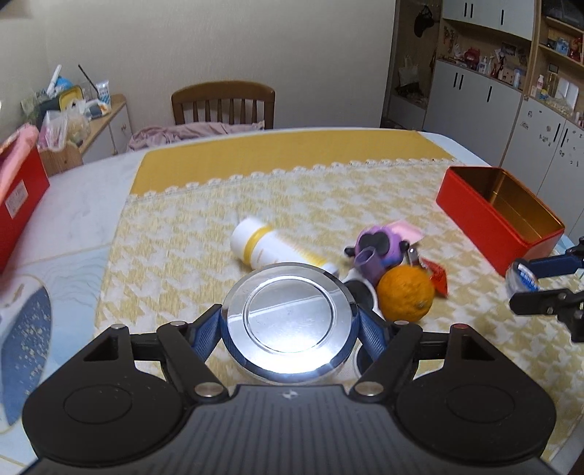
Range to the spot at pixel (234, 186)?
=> 40.2 centimeters.
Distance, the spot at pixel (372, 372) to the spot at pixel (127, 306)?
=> 25.8 centimeters.
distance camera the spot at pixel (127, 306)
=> 24.1 centimeters.
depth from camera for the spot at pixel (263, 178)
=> 41.8 centimeters.
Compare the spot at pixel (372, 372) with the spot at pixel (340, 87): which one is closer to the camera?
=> The spot at pixel (372, 372).
